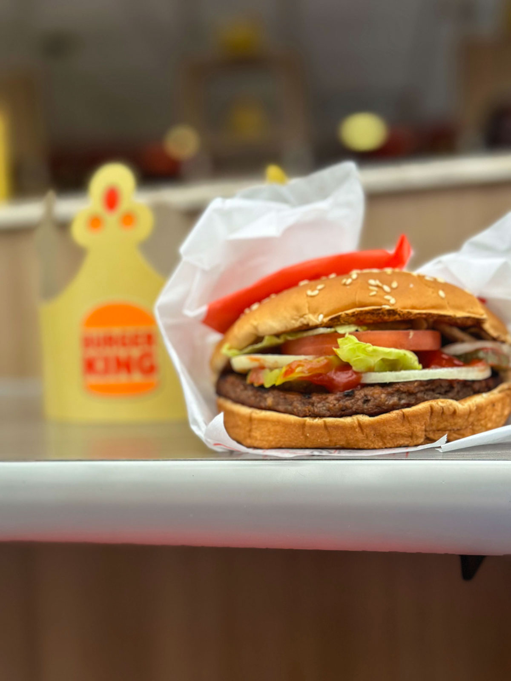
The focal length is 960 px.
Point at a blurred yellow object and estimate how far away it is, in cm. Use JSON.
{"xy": [110, 319], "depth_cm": 47.4}
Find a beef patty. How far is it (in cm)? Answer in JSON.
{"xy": [349, 398], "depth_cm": 36.4}
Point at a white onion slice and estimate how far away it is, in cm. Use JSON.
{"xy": [429, 374], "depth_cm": 36.7}
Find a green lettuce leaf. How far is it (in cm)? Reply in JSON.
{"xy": [285, 338], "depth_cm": 38.8}
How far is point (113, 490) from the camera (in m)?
0.342
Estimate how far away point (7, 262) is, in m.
0.635
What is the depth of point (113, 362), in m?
0.474
